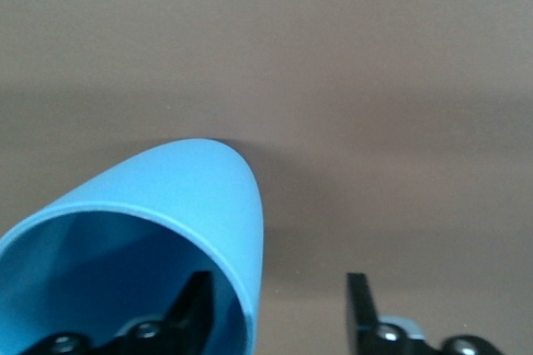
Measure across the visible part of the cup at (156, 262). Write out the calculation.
Actual span ~ 7.0 cm
Edges: (9, 231), (258, 284)
Apparent span = sqrt((258 - 9)**2 + (284 - 231)**2) = 255 px
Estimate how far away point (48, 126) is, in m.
0.21
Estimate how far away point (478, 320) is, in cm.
24.2
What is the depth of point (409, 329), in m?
0.24
